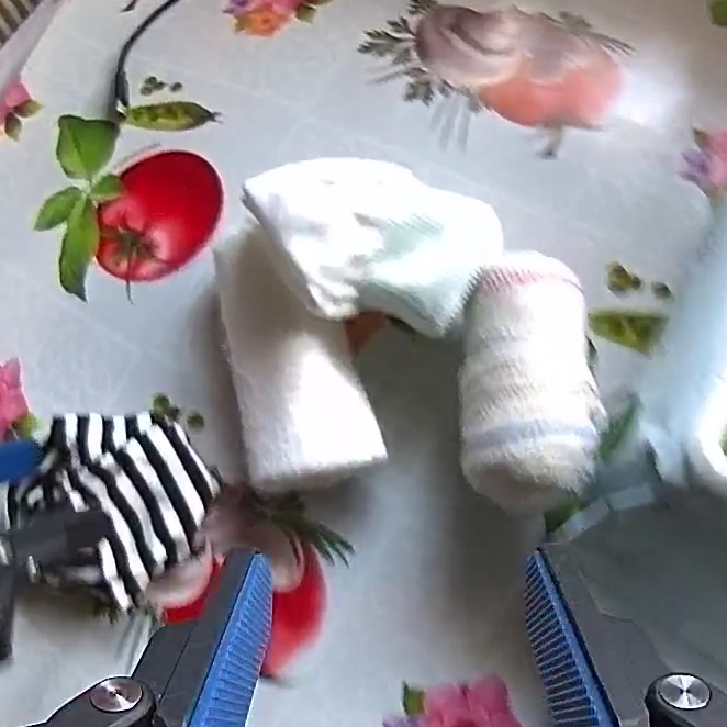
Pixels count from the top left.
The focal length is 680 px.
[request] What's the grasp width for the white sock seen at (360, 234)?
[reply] 0.051 metres
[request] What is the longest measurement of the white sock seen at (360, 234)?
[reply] 0.073 metres
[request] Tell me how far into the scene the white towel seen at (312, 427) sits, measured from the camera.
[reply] 0.224 metres
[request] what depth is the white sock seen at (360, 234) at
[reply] 0.209 metres
